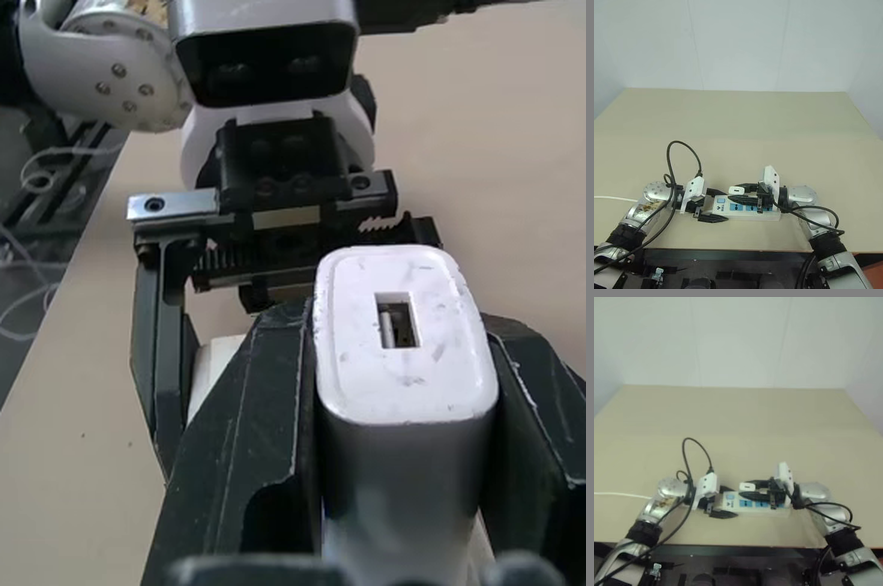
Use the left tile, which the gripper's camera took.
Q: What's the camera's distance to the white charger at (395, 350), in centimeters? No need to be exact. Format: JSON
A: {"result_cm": 7}
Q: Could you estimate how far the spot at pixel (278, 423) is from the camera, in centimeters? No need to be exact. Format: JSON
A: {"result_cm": 6}
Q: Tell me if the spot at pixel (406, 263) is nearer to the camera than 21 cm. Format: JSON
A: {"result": true}
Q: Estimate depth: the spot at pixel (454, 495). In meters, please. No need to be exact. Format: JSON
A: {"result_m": 0.07}
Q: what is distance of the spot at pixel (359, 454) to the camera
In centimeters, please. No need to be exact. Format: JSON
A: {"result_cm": 7}
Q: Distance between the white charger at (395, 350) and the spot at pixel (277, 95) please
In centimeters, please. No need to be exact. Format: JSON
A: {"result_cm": 10}
